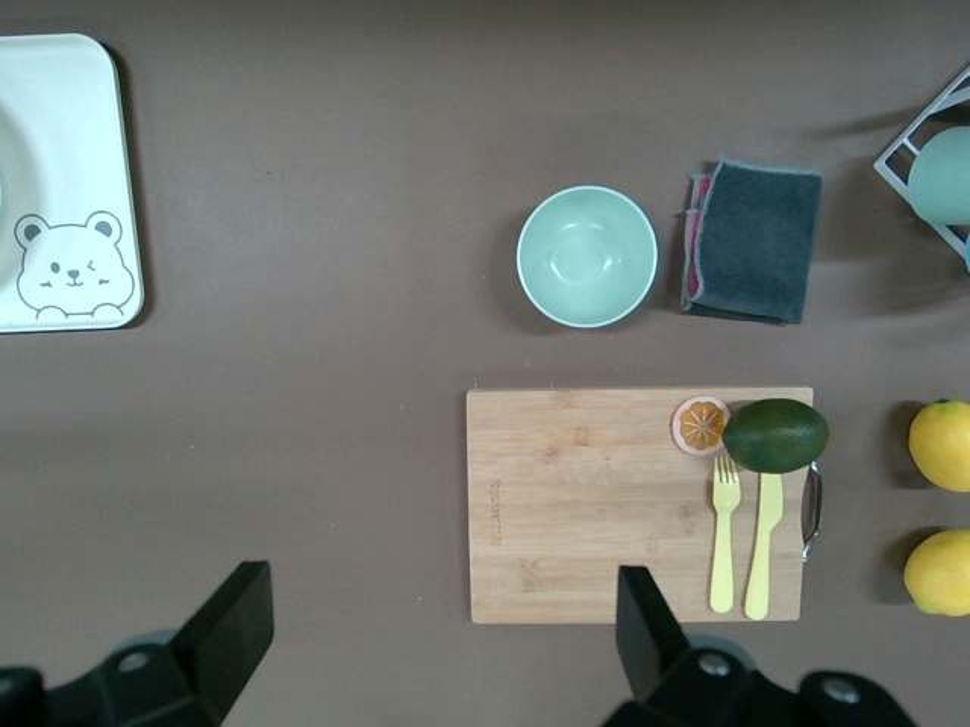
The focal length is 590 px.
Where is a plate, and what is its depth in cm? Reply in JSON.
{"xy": [68, 235], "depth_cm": 56.3}
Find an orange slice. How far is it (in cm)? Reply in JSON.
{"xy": [699, 423], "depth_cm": 55.4}
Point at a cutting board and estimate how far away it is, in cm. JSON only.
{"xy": [584, 488], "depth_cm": 57.1}
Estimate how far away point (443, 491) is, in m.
0.588
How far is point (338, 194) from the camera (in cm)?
55.6
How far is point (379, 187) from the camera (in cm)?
55.5
